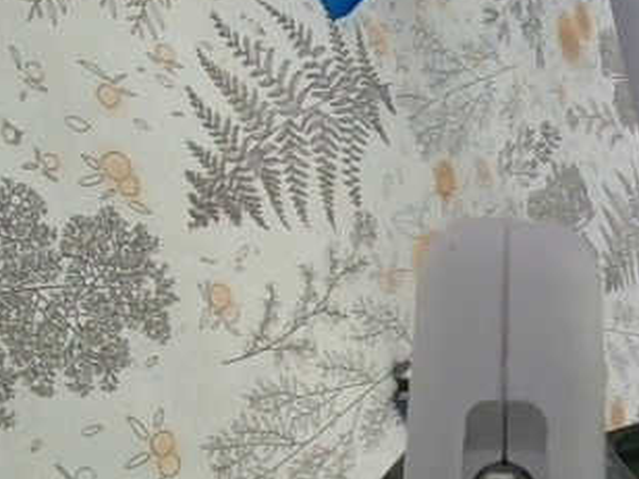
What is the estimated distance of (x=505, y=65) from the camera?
576 mm

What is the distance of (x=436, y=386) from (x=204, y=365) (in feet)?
0.908

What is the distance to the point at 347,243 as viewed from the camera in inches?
16.51

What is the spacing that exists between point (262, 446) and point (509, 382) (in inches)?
11.61

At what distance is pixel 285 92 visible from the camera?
0.405 m

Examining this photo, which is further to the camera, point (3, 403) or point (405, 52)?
point (405, 52)

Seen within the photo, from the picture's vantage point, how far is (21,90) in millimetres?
312

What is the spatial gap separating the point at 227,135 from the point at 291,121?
41mm

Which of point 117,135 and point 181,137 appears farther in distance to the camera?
point 181,137

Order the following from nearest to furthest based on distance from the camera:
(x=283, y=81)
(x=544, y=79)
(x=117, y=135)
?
(x=117, y=135), (x=283, y=81), (x=544, y=79)

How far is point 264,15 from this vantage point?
1.331 ft

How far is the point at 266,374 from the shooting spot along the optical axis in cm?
36.6

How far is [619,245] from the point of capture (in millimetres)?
678

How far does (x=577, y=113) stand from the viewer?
65.3 cm

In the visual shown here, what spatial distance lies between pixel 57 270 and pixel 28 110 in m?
0.050

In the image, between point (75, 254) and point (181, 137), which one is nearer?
point (75, 254)

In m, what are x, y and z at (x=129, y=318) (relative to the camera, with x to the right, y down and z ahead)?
(-0.062, 0.028, 0.323)

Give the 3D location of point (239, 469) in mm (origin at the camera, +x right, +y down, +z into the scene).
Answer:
(-29, 87, 346)

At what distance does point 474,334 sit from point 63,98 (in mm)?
269

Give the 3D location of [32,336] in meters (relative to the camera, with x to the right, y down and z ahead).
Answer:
(-0.084, 0.031, 0.296)

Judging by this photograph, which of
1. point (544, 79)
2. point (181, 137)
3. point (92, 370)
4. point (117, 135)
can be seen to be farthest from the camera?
point (544, 79)

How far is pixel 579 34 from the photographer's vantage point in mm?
682

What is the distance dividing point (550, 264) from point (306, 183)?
33.0 centimetres
